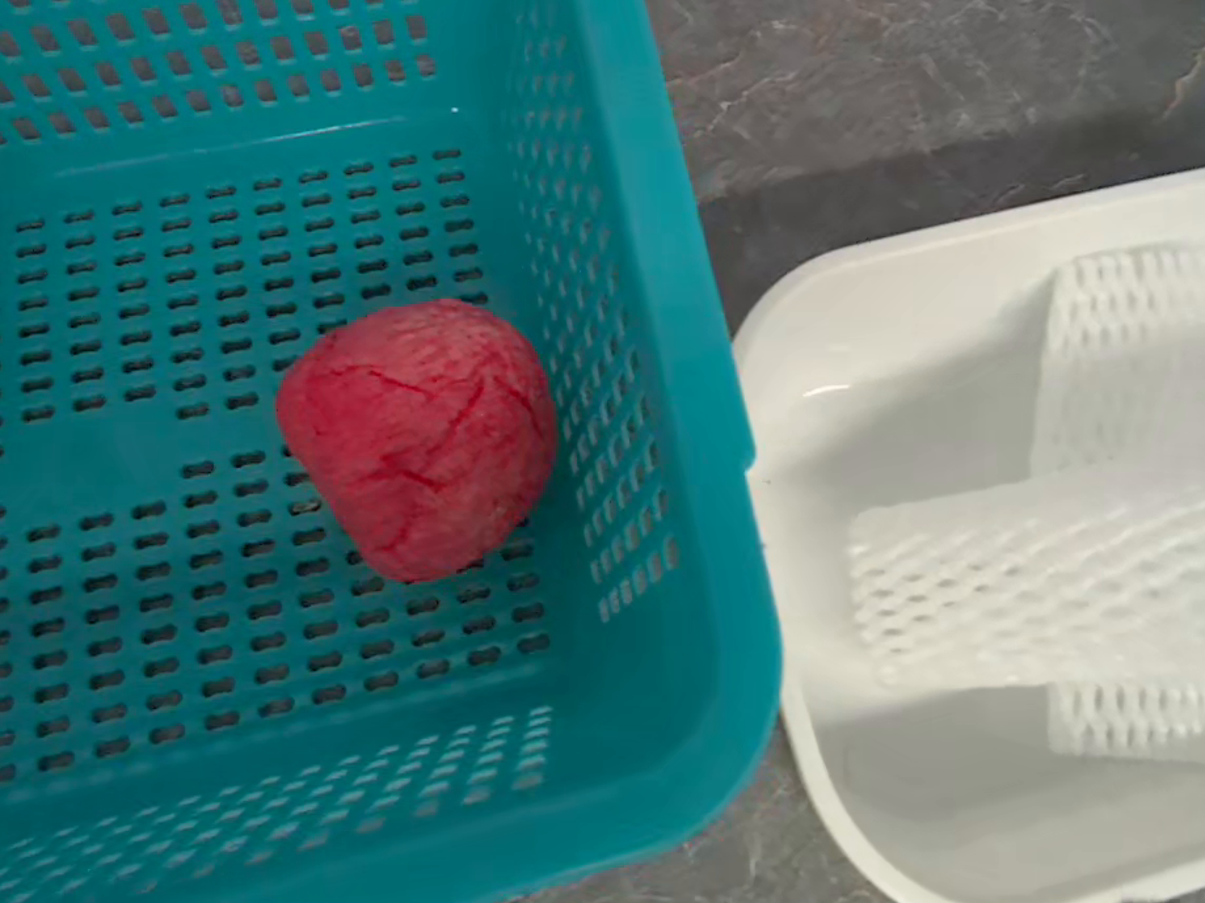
A vertical line starts at the photo's centre and slides sideways. To reach a side edge without ever crossing the streaked apple, which way should it slide, right or left?
Right.
If this photo were printed as a transparency, would the white plastic tub at (969, 818) appear on the left or right when viewed face-down?
Left.
Which direction, left or right, would you tug the streaked apple to get it farther from the middle of the image?
Left.
In which direction, right or left, would the white plastic tub at (969, 818) travel across the frame if it were brought toward the middle?
Left.
